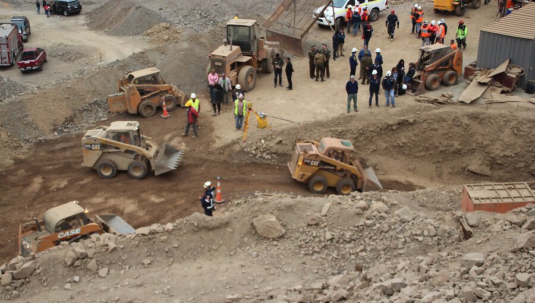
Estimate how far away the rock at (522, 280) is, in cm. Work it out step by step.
Opposite edges: (515, 278), (531, 278)
Actual size ≈ 26.6 cm
Apparent size = 531 - 515 = 16 px
Focal length ≈ 560 px
Depth = focal length * actual size / apparent size = 560 * 26.6 / 16 = 931.0 cm
